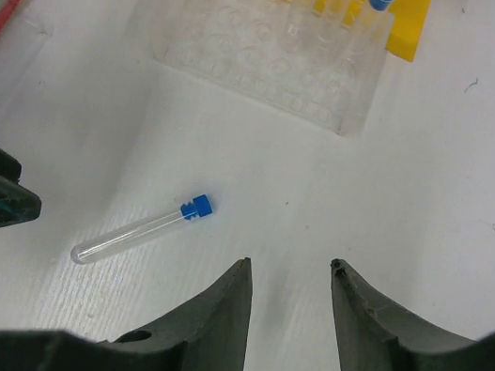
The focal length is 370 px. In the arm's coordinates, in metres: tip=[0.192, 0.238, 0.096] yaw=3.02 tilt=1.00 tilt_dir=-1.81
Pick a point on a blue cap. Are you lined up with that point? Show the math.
Blue cap: at (198, 208)
Spot straight below the gripper: (267, 264)
Error right in the image ≈ -0.043 m
Error up in the image ≈ 0.034 m
Image right, in the arm's axes = (cos(yaw), sin(yaw)) = (cos(3.02), sin(3.02)) = (-0.993, 0.121)
Image up, in the arm's axes = (-sin(yaw), cos(yaw)) = (-0.121, -0.993)
Move = error right × image right + error up × image up = -0.043 × (-0.993, 0.121) + 0.034 × (-0.121, -0.993) = (0.039, -0.039) m
New position = tip + move = (0.192, 0.238) + (0.039, -0.039) = (0.231, 0.199) m
Length of the move = √(0.039² + (-0.039)²) = 0.055 m
Lined up (within 0.02 m)? 0.055 ≥ 0.02, so no
